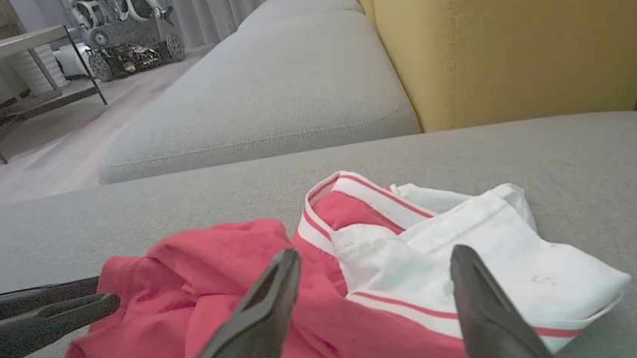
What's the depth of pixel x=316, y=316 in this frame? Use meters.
0.147 meters
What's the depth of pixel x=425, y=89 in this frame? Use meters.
0.601 meters
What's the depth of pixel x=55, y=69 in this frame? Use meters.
3.222 meters
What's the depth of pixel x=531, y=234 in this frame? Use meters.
0.212 meters
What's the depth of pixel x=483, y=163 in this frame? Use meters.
0.339 meters
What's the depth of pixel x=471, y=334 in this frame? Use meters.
0.078 meters
